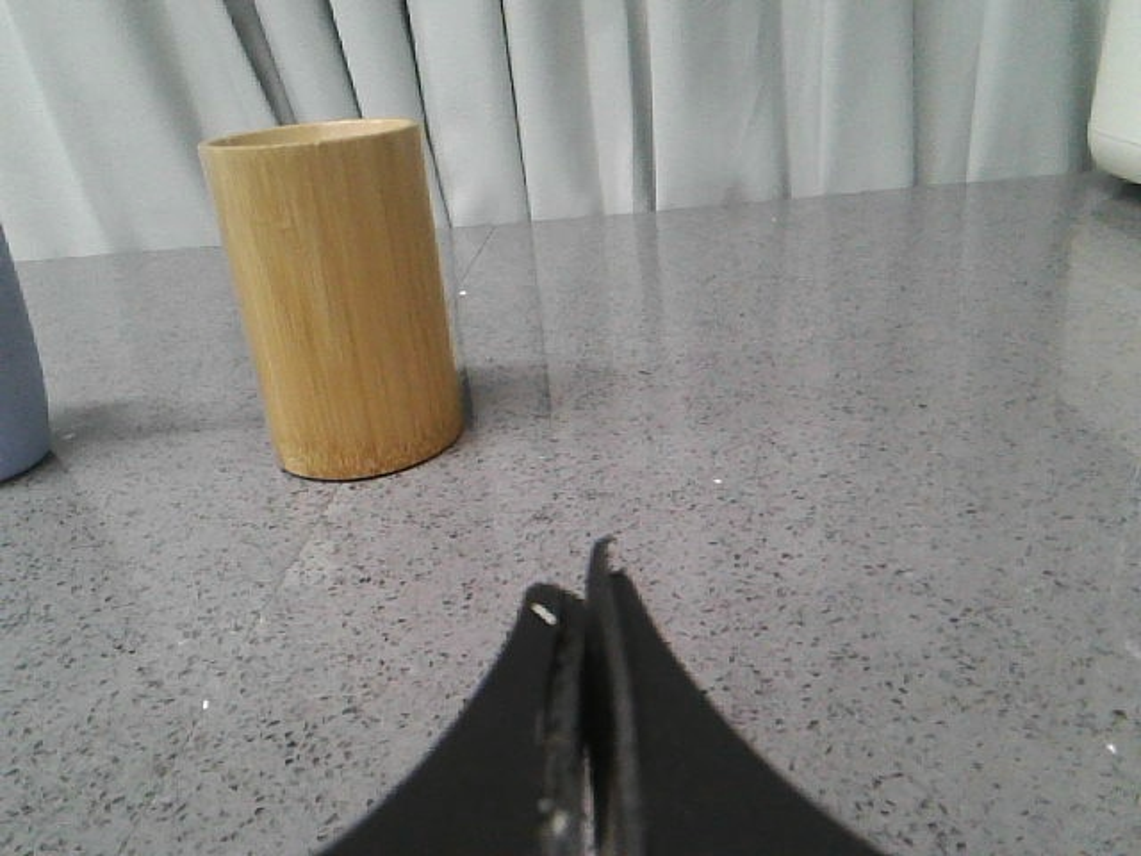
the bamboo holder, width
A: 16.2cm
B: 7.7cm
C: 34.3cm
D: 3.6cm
B
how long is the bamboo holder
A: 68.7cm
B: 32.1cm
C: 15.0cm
C
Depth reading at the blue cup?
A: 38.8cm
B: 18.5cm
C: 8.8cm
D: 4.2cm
A
